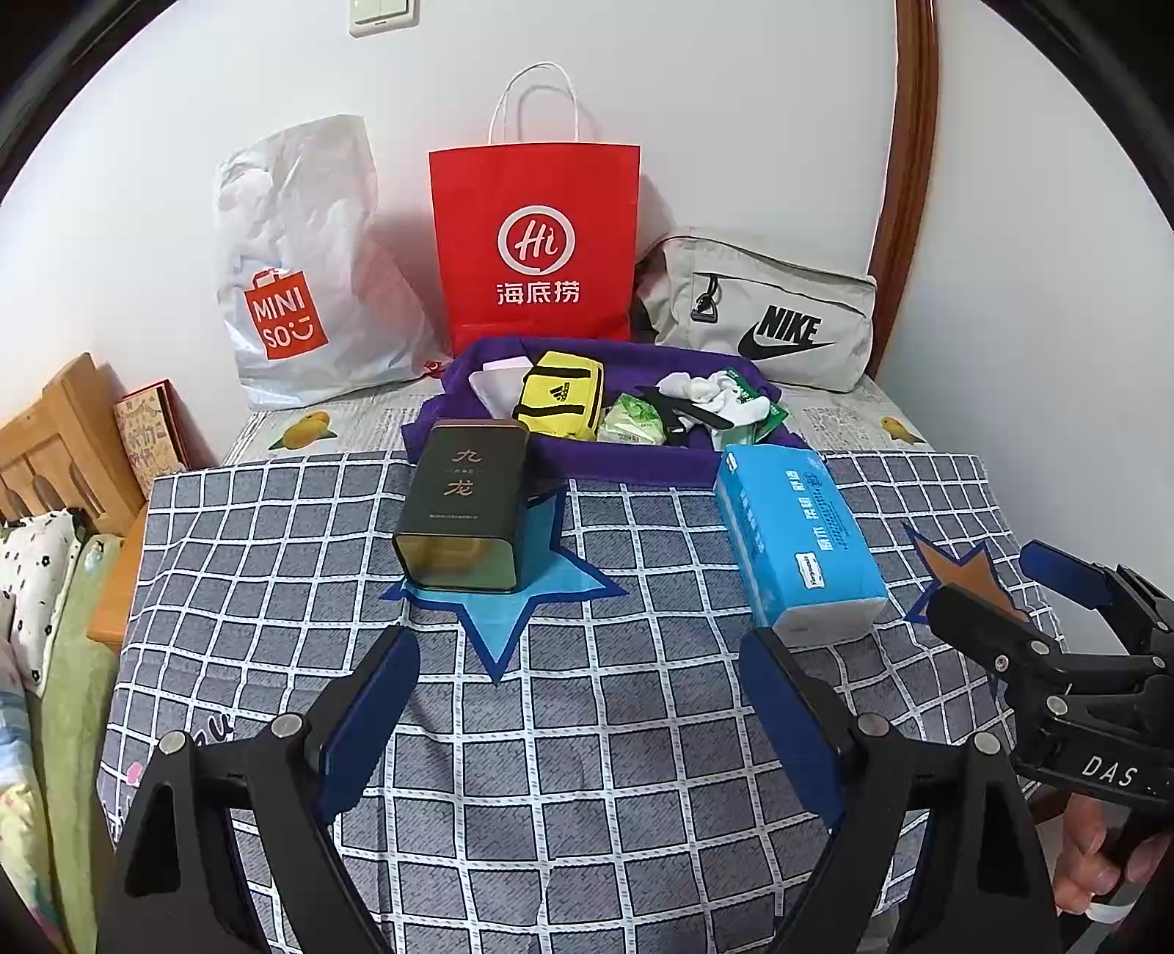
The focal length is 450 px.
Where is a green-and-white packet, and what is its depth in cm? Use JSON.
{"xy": [632, 426], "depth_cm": 39.8}
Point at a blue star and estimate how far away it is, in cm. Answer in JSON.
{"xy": [514, 595], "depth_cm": 30.7}
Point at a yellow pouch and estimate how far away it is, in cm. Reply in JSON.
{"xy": [562, 393], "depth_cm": 40.8}
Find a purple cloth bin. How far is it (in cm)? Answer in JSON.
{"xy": [470, 375], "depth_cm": 42.0}
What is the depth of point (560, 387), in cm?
41.2
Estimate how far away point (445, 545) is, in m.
0.27
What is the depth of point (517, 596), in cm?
30.6
